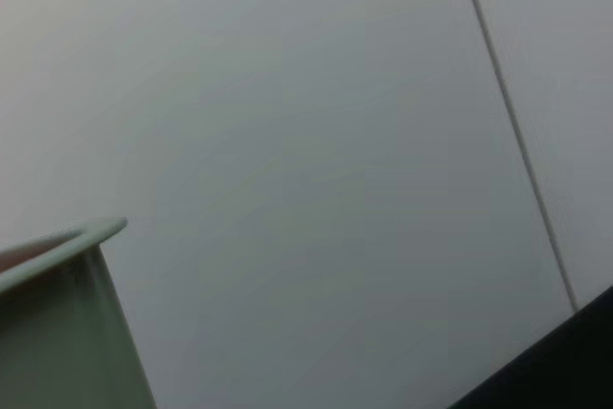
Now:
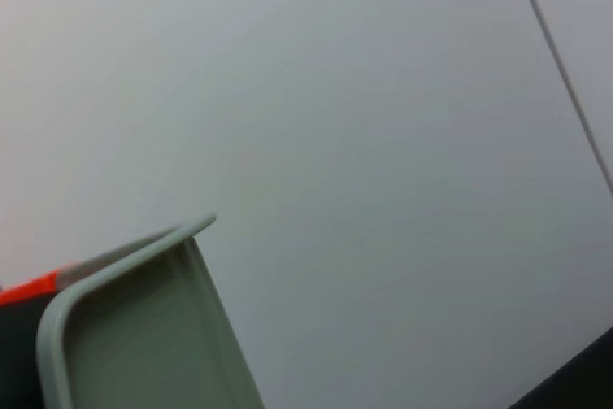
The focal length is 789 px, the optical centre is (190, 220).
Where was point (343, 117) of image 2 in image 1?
[278, 117]
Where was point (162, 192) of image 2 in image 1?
[81, 185]
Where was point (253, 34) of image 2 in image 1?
[189, 21]
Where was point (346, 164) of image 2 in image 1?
[278, 167]
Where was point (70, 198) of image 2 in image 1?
out of view
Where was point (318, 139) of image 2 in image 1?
[251, 139]
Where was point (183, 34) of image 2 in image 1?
[114, 15]
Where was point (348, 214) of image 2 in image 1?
[277, 220]
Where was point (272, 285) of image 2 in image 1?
[192, 290]
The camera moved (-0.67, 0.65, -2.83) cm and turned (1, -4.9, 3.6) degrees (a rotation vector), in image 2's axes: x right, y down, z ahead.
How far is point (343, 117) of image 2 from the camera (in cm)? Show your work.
Match in image 1: (278, 117)
Lens distortion: small
Corrected for the turn = (278, 117) rotated by (-1, 4.9, -3.6) degrees = (341, 122)
Parallax in y = 122 − 117 = 5 px, too small to triangulate
Estimated depth ≈ 45.8 cm
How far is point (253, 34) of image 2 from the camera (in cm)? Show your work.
Match in image 1: (189, 21)
Lens distortion: small
Corrected for the turn = (189, 21) rotated by (-1, 4.9, -3.6) degrees = (244, 33)
Parallax in x = 244 − 253 = -9 px, too small to triangulate
Estimated depth ≈ 44.5 cm
